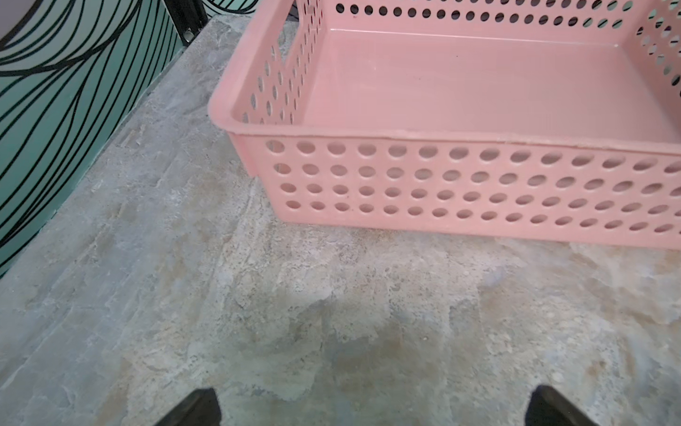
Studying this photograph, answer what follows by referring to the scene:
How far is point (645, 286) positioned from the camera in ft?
0.578

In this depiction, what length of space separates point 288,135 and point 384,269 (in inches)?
3.75

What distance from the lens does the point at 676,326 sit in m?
0.163

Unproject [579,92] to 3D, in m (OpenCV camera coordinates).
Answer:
(0.213, -0.100, 0.265)

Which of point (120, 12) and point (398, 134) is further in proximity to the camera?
point (120, 12)

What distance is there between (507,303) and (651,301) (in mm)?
89

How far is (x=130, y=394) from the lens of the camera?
16.5 centimetres

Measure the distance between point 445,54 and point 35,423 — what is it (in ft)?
1.226

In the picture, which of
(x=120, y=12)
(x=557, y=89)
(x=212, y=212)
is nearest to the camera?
(x=212, y=212)

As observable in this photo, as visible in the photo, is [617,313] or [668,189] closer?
[668,189]

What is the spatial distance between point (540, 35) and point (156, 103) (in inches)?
14.76

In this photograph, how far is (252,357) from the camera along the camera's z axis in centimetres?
17.0

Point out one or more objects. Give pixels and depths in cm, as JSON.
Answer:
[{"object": "basket", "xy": [511, 188], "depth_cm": 16.1}]

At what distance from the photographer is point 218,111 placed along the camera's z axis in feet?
0.499

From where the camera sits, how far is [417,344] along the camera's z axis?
0.167 m

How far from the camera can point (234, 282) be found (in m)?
0.195

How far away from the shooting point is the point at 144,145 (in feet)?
0.876

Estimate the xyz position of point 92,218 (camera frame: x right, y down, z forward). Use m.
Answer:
(-0.165, 0.004, 0.229)
